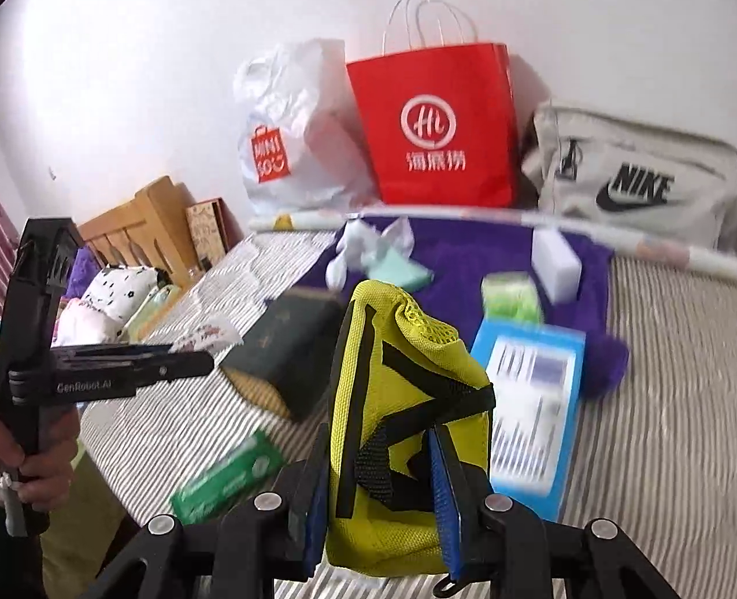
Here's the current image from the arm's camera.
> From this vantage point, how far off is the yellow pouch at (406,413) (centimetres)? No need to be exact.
Depth: 12 cm.
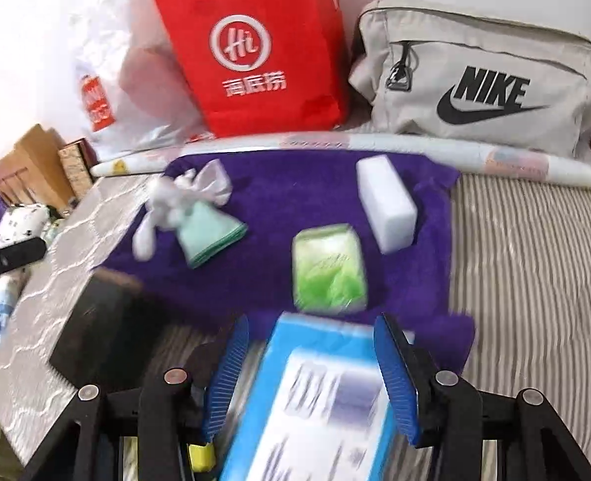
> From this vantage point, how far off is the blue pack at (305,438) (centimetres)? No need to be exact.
Depth: 14 cm.
